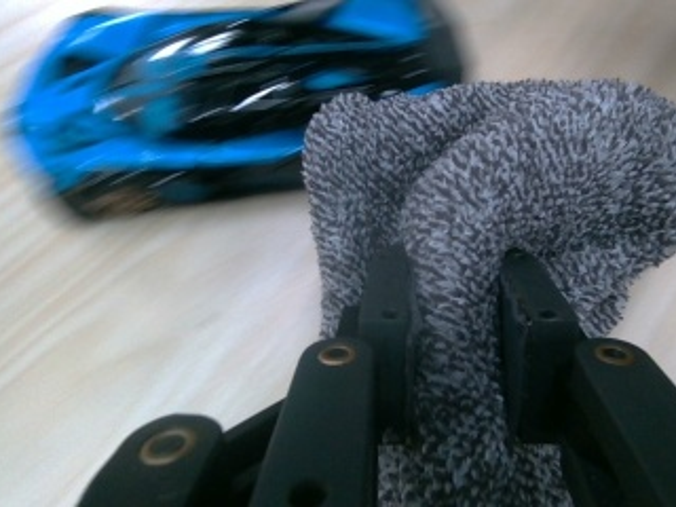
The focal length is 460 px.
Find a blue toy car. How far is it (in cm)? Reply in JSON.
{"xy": [170, 100], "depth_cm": 14.5}
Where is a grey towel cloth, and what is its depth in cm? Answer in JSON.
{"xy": [571, 172], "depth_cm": 8.3}
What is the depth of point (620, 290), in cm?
9.3
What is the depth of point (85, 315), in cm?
14.8
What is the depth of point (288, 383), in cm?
15.1
